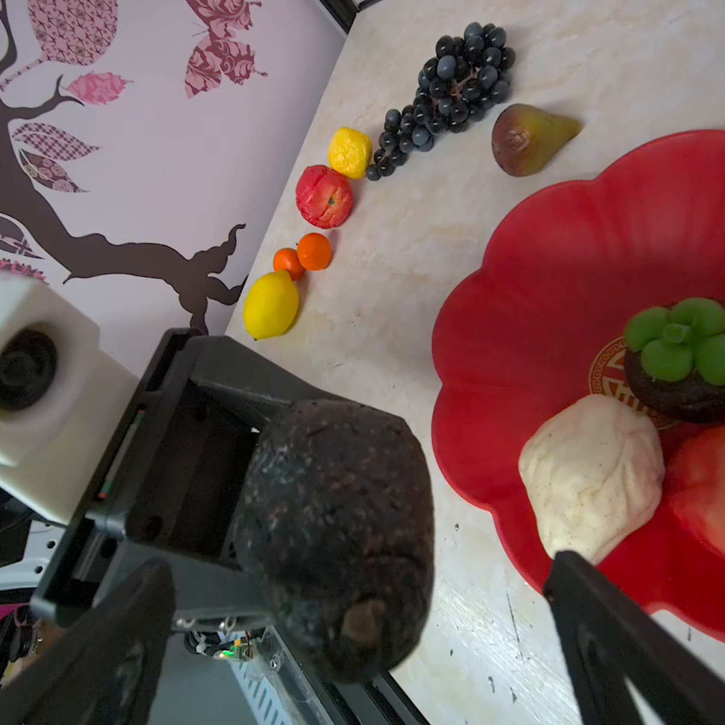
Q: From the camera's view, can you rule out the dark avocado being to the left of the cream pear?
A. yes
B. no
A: B
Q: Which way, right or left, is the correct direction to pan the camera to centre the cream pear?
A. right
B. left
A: A
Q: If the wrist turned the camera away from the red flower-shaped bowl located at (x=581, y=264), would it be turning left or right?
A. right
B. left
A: B
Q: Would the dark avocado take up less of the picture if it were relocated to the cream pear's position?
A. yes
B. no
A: A
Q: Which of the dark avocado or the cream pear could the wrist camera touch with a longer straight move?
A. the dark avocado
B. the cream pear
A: B
